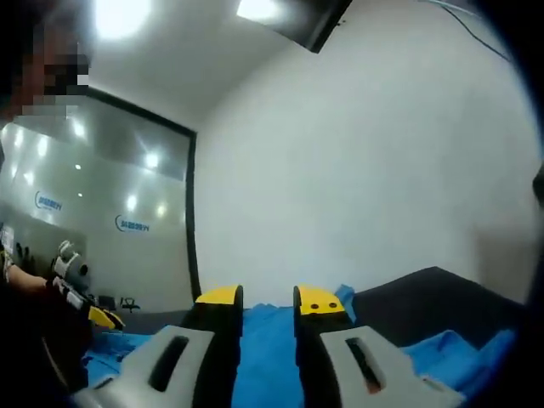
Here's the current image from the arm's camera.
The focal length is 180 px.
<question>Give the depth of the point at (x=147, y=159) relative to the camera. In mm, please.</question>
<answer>approximately 1122 mm</answer>
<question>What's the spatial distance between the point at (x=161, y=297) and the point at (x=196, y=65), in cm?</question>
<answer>approximately 173.9 cm</answer>
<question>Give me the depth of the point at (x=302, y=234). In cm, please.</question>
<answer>approximately 70.2 cm</answer>
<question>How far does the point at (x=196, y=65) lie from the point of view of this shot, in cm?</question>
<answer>approximately 107.2 cm</answer>
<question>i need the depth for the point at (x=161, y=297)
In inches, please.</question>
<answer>approximately 33.2 in</answer>
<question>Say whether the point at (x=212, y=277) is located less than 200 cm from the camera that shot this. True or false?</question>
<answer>true</answer>
